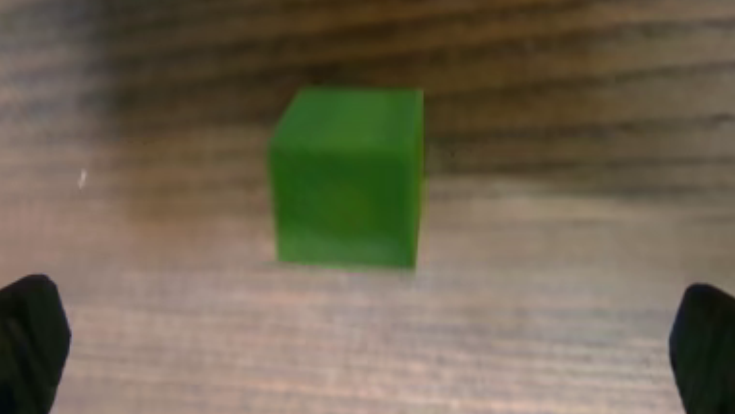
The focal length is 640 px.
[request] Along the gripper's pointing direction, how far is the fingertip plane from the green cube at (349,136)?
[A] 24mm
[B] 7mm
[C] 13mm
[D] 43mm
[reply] [A]
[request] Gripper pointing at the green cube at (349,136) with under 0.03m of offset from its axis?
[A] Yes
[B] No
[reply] [A]
